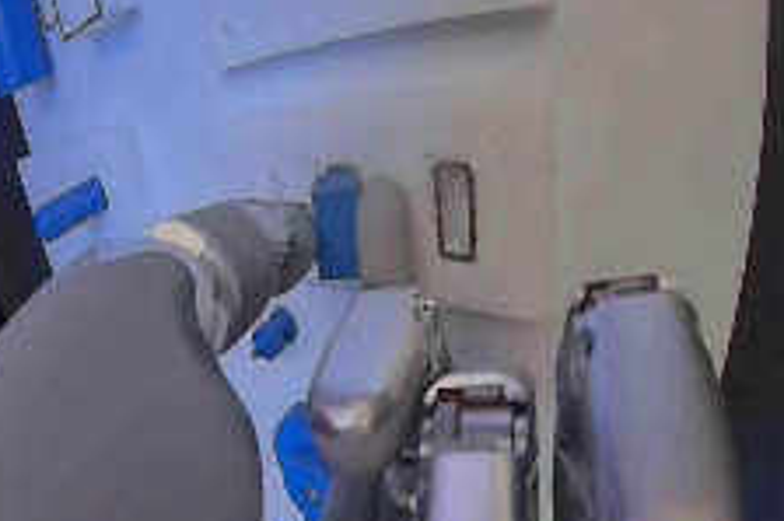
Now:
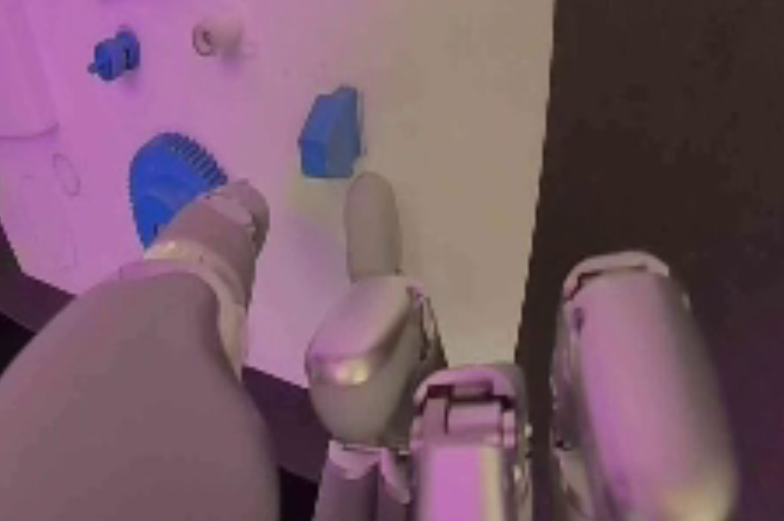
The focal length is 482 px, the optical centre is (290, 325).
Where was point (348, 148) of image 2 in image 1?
hidden
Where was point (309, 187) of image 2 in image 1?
hidden
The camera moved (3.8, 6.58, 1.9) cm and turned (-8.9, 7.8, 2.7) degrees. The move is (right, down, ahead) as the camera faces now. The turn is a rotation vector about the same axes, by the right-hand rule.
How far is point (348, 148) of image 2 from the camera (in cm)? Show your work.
Match in image 1: hidden, so can't triangulate
Estimated depth ≈ 15.5 cm
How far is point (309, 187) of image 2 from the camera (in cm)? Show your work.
Match in image 1: hidden, so can't triangulate
Estimated depth ≈ 18.6 cm
